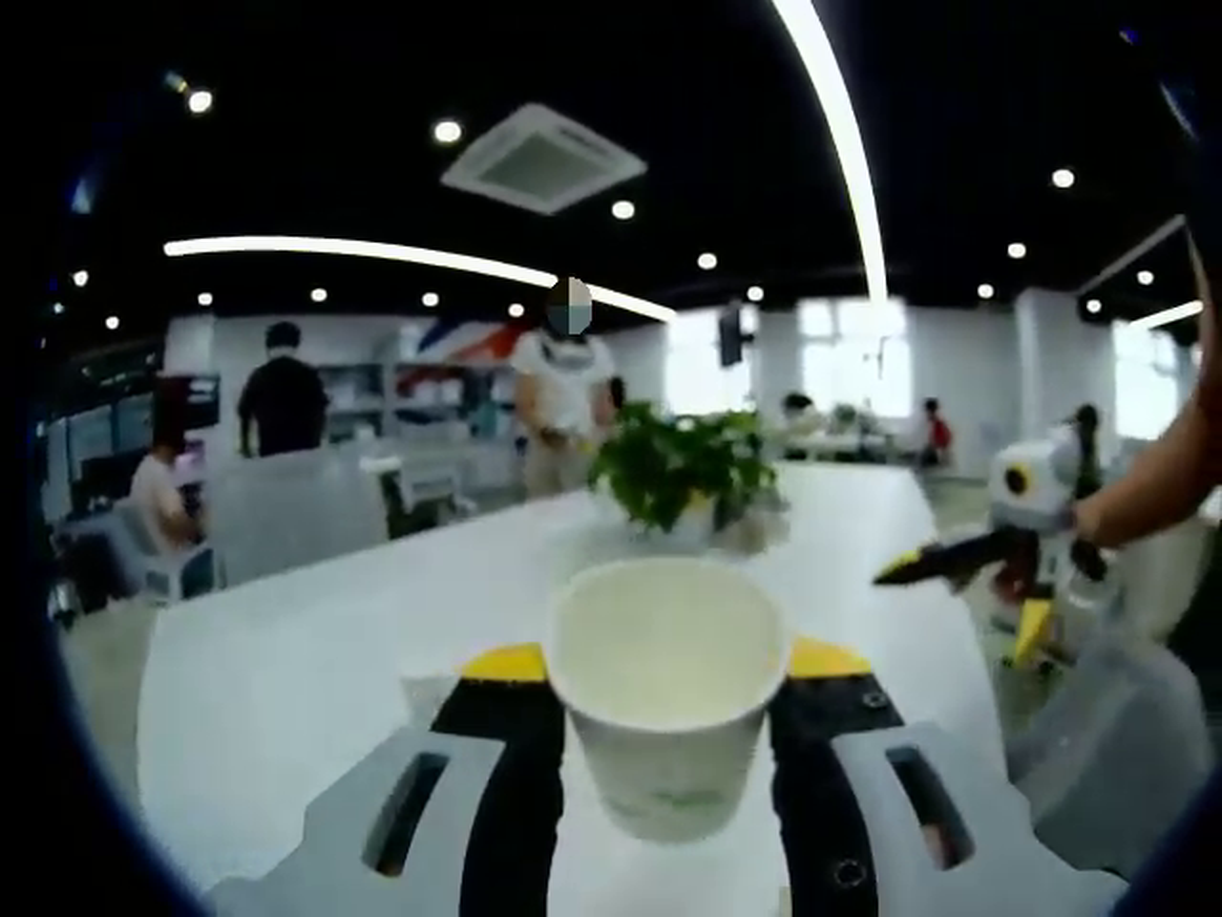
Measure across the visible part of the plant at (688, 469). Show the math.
Actual span: about 36.3 cm
Edges: (595, 461), (774, 477)
Span in pixels = sqrt((774 - 595)^2 + (477 - 461)^2) = 180 px
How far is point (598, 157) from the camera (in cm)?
178.5
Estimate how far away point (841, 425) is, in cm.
385.0
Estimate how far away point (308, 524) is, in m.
0.705
